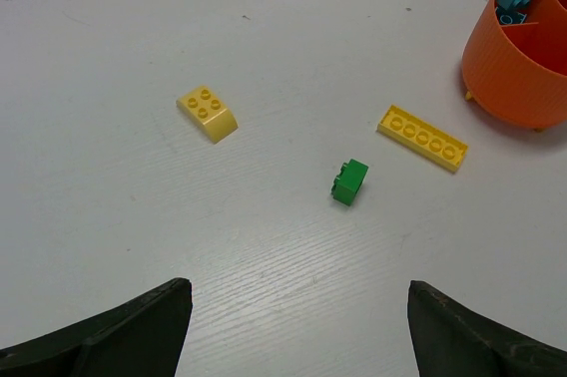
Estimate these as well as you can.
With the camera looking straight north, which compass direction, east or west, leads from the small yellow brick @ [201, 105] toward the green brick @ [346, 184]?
east
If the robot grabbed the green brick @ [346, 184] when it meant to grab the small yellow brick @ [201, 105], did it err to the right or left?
right
